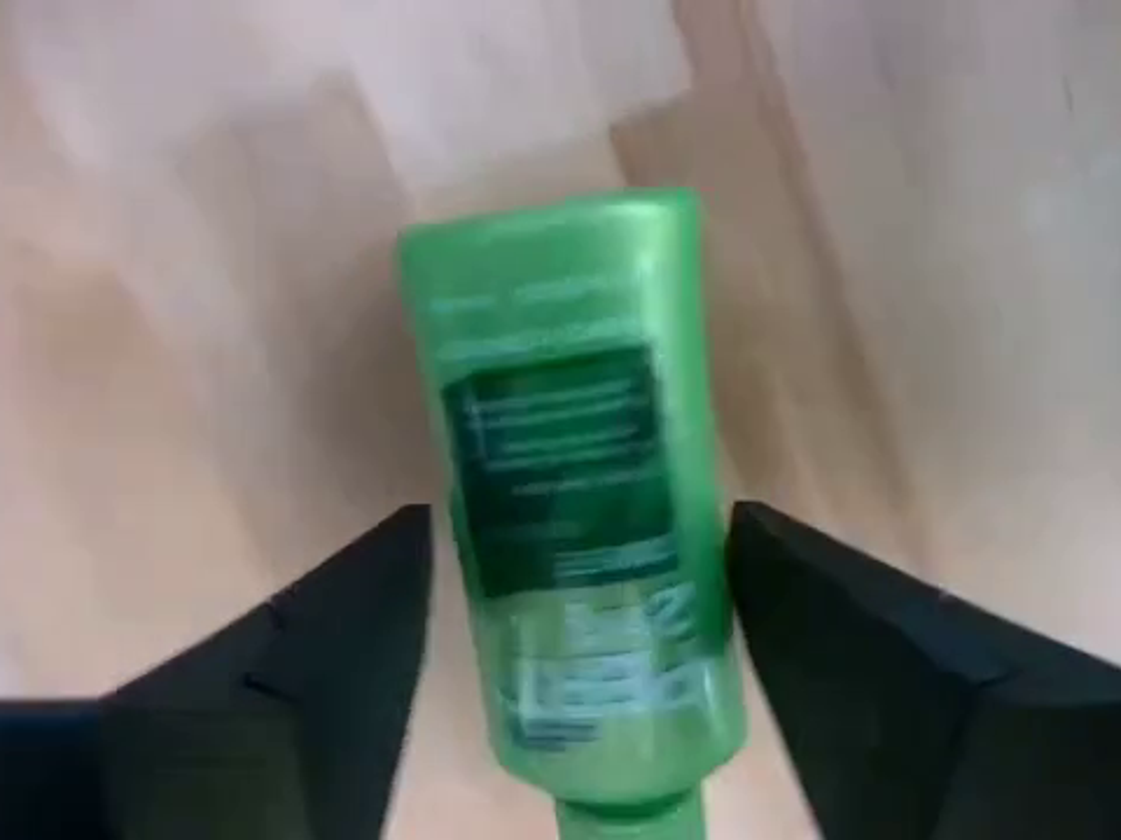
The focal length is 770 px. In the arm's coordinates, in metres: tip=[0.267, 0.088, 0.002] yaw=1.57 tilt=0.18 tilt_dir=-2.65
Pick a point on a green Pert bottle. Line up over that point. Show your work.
Green Pert bottle: at (552, 290)
Going straight down, the gripper lands at: (597, 549)
Offset right in the picture ≈ -0.006 m
Offset up in the picture ≈ 0.037 m
Picture right, in the arm's axes = (cos(yaw), sin(yaw)) = (cos(1.57), sin(1.57)) = (0.001, 1.000)
Picture up, in the arm's axes = (-sin(yaw), cos(yaw)) = (-1.000, 0.001)
Move = offset right * picture right + offset up * picture up = -0.006 * (0.001, 1.000) + 0.037 * (-1.000, 0.001) = (-0.037, -0.006) m
New position = tip + move = (0.267, 0.088) + (-0.037, -0.006) = (0.230, 0.082) m
Distance to move = sqrt((-0.037)^2 + (-0.006)^2) = 0.037 m
Already lined up (within 0.02 m)? 0.037 >= 0.02, so no
